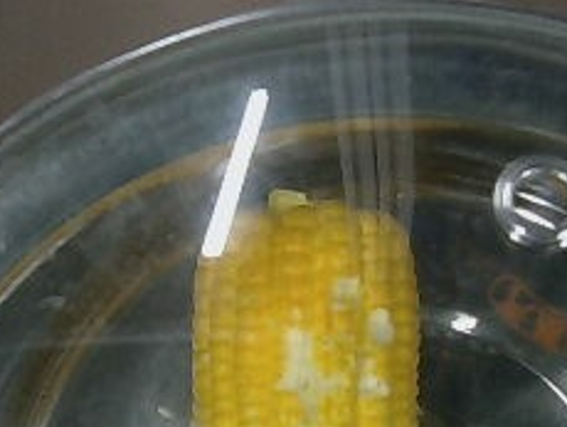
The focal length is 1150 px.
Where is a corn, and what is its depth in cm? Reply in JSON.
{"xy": [306, 307], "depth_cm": 24.3}
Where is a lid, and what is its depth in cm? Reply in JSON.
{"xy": [486, 285], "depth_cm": 28.6}
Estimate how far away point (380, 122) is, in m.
0.214
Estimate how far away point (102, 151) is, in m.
0.212
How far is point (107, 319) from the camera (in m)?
0.284
